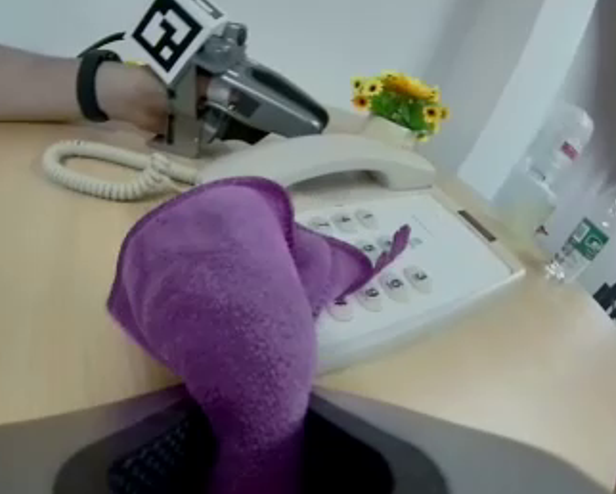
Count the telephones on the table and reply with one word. One
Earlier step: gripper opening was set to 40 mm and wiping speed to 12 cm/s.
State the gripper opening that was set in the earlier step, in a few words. 40 mm
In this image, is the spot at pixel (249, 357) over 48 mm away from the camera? yes
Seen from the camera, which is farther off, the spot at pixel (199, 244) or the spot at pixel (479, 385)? the spot at pixel (479, 385)
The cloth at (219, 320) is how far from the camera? 81 mm
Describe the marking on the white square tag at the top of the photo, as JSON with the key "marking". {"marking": "black and white square code pattern"}
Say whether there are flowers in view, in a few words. Yes, there are flowers.
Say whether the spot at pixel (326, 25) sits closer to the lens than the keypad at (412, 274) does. no
